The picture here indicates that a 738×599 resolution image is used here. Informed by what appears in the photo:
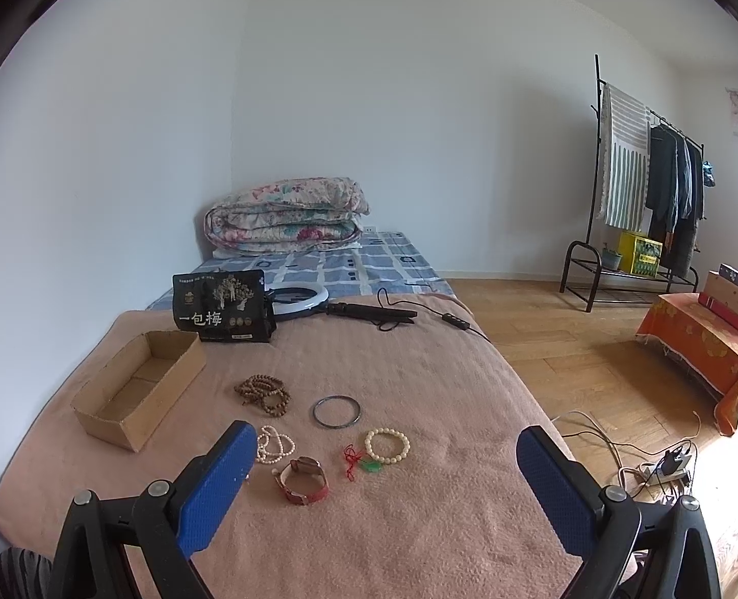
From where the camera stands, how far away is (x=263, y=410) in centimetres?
44.2

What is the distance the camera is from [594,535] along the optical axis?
4.6 centimetres

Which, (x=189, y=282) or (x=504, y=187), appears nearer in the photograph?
(x=189, y=282)

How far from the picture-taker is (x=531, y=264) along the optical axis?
2015 mm

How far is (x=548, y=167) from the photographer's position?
173.9cm

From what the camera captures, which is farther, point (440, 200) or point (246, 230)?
point (440, 200)

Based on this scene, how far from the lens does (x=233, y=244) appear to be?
1.314 m

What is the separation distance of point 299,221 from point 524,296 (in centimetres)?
135.8

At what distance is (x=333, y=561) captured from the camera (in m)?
0.230

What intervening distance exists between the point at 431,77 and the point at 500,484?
6.490 ft

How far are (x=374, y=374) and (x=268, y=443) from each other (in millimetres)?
222

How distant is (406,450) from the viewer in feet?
1.213

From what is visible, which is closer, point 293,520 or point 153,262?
point 293,520

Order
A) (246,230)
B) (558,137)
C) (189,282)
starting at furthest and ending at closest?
(558,137) → (246,230) → (189,282)

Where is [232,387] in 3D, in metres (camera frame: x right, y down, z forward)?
(-0.237, 0.146, 0.489)

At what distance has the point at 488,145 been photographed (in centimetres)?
168.9

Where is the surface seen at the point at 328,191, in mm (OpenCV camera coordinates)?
(-176, -462, 1286)

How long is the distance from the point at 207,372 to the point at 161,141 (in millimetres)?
945

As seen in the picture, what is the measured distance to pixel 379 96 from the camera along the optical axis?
5.079 feet

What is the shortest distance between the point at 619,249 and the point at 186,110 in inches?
102.18

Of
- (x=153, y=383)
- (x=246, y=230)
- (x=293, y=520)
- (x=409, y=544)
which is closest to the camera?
(x=409, y=544)

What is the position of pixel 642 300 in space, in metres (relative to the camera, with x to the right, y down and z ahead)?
(2.148, -0.066, 1.781)

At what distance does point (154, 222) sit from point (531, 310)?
182.6cm
